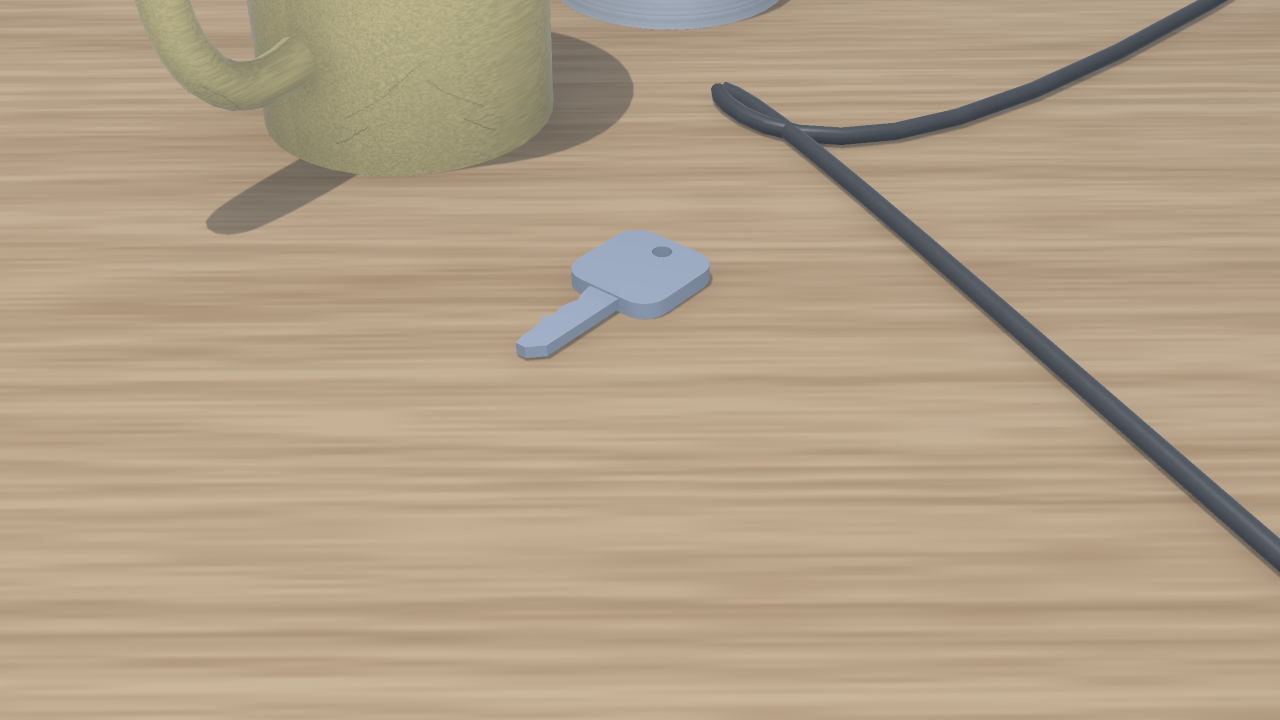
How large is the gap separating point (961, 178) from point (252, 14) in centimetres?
15.6

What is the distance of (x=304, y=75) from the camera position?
1.125ft

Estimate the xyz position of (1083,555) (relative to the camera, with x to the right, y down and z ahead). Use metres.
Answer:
(0.069, 0.030, 0.257)

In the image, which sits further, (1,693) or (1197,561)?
(1197,561)

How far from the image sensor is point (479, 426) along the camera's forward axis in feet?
0.933

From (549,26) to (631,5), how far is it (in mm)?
52

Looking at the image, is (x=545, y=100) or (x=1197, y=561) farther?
(x=545, y=100)

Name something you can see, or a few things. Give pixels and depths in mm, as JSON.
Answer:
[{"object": "key", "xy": [622, 286], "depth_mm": 314}]

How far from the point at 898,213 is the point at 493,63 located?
9.1cm

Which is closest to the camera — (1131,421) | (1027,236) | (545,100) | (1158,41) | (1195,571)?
(1195,571)

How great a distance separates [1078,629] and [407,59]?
179 millimetres

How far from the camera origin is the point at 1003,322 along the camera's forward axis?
1.003 ft

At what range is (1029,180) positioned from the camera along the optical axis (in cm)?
35.4

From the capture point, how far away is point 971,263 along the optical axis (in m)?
0.327

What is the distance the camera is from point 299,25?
341mm

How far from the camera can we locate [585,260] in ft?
1.054

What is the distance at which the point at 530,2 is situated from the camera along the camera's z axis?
353 millimetres

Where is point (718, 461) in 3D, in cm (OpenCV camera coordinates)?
(1.3, 1.7, 27.6)
